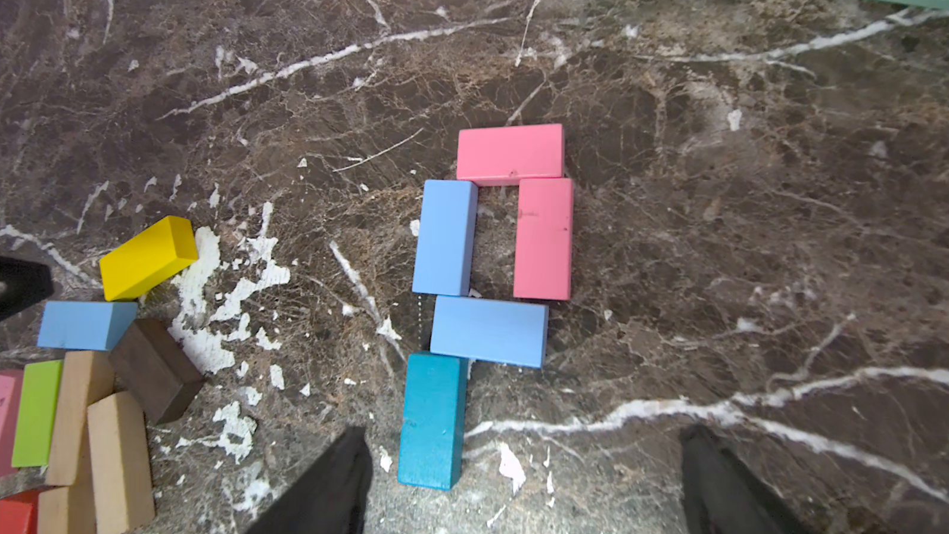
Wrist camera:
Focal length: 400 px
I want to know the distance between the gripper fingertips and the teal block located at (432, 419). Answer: The Euclidean distance from the gripper fingertips to the teal block located at (432, 419) is 13.0 cm.
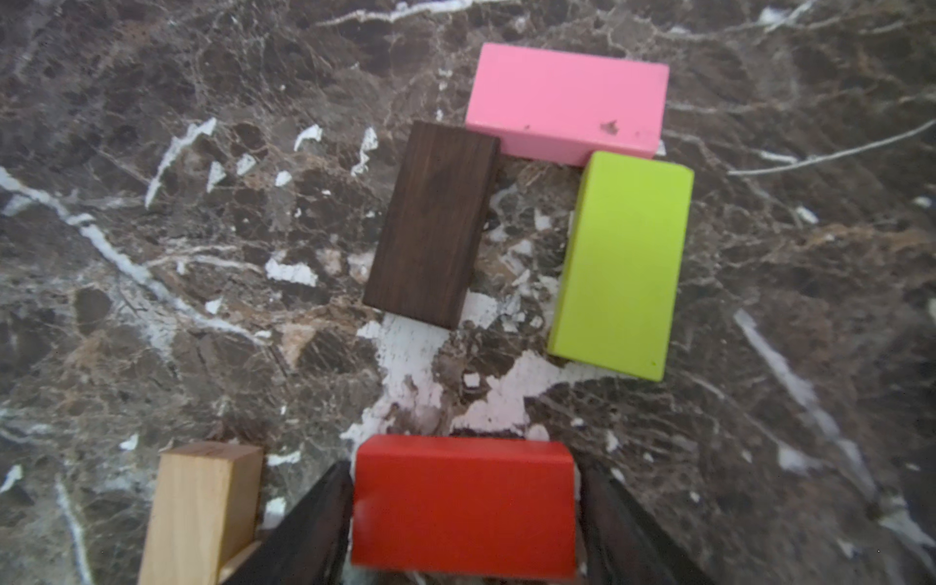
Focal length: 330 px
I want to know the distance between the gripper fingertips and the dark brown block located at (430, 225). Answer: The Euclidean distance from the gripper fingertips to the dark brown block located at (430, 225) is 7.1 cm.
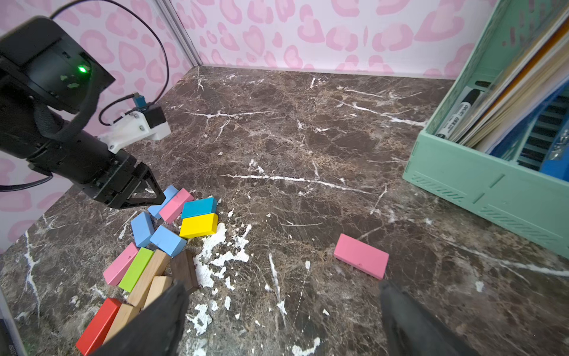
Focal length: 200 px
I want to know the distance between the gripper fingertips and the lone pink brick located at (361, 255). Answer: The Euclidean distance from the gripper fingertips to the lone pink brick located at (361, 255) is 18.8 cm.
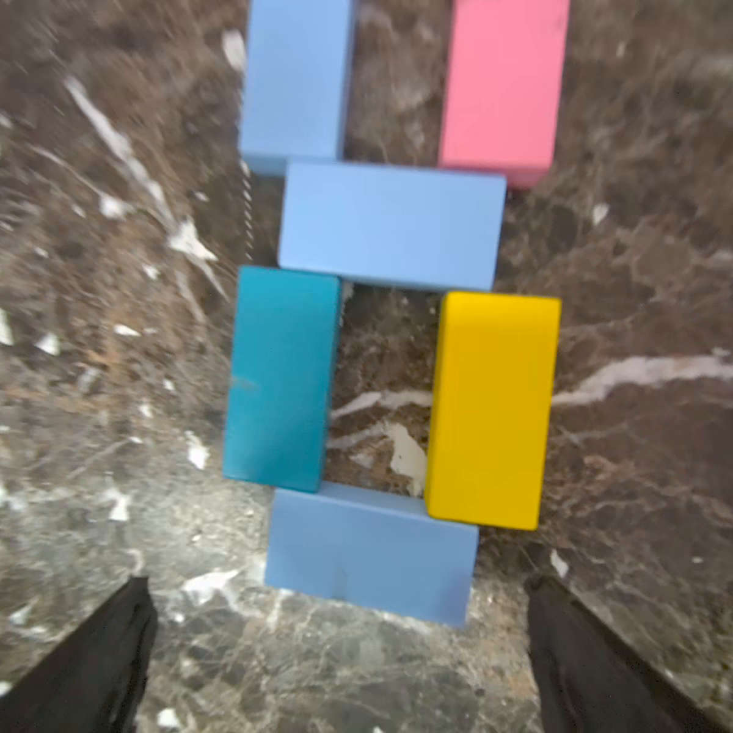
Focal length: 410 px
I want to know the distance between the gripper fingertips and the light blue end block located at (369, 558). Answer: The Euclidean distance from the gripper fingertips to the light blue end block located at (369, 558) is 2.9 cm.
